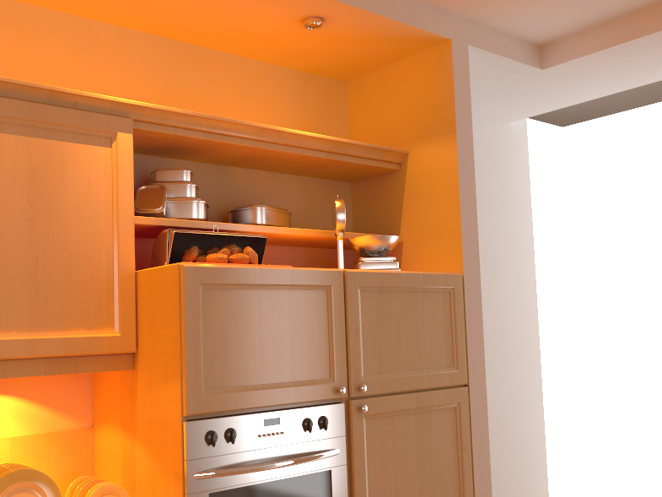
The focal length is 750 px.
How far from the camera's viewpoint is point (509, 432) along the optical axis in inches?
153

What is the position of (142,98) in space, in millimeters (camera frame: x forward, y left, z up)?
(2682, 675, 539)

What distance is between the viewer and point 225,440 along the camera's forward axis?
2.07m

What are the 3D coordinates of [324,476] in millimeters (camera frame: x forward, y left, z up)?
(2288, 21, -702)

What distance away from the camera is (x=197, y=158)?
2.74 meters

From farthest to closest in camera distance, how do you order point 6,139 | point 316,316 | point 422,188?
point 422,188 → point 316,316 → point 6,139

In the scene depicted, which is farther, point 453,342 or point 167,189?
point 453,342

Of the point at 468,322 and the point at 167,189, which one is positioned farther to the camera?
the point at 468,322

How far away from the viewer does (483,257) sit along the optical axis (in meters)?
3.88

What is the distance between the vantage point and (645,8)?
2966 mm

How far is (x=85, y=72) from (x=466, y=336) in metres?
1.65

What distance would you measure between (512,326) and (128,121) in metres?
2.46

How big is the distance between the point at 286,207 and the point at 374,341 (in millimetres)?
812

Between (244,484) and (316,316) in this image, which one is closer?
(244,484)

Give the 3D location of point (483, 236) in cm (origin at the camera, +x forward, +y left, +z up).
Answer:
(390, -79, 6)

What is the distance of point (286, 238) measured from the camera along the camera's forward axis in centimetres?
278

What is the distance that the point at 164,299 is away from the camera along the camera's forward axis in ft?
6.89

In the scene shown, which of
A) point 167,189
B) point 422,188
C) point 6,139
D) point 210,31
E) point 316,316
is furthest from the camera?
point 422,188

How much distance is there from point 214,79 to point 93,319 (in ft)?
3.83

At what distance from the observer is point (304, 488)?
2234 millimetres

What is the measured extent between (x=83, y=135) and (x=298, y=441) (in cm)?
111

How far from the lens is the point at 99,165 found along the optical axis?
86.7 inches

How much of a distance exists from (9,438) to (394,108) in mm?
1920
